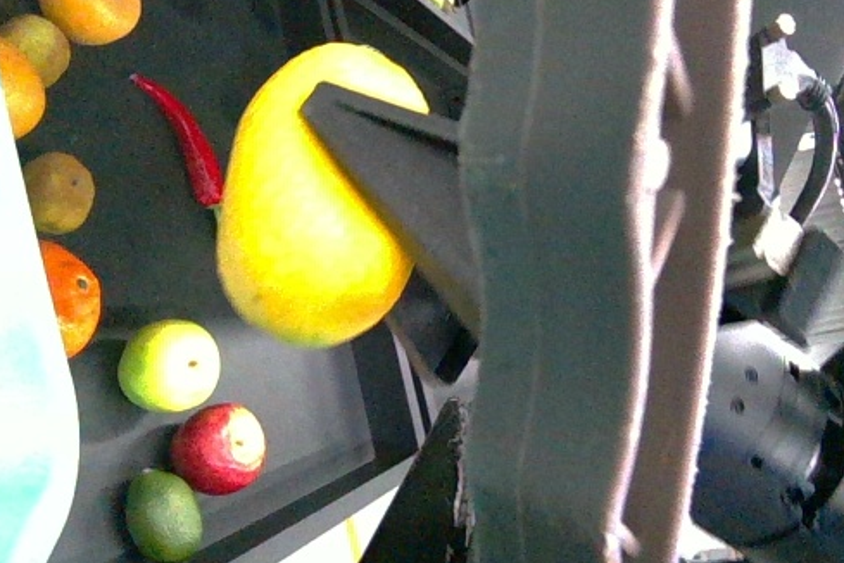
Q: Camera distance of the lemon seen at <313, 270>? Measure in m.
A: 0.143 m
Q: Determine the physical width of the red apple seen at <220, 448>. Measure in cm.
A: 7.5 cm
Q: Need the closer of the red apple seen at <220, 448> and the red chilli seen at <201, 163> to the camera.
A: The red apple
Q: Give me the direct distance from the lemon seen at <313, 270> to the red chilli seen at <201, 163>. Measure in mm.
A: 603 mm
